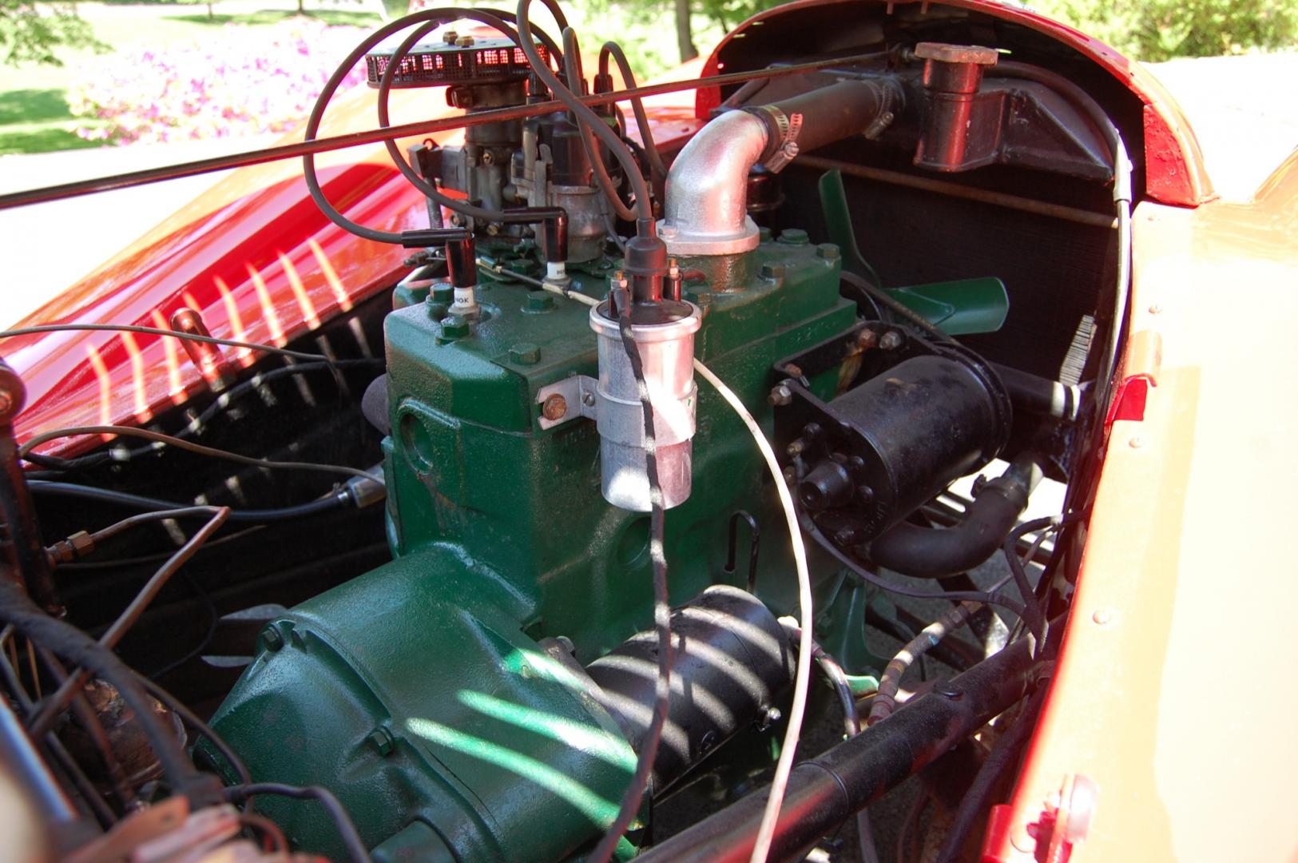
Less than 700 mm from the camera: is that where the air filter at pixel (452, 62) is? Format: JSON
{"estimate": false}
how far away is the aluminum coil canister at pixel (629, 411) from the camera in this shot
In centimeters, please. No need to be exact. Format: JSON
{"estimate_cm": 83}
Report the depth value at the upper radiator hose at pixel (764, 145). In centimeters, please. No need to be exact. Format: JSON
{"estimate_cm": 99}
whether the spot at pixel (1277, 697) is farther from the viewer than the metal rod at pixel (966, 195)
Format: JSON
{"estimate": false}
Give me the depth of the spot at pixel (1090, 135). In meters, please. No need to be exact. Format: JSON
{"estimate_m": 1.06}
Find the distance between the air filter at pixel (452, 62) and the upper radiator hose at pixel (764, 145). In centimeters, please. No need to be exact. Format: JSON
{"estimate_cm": 22}
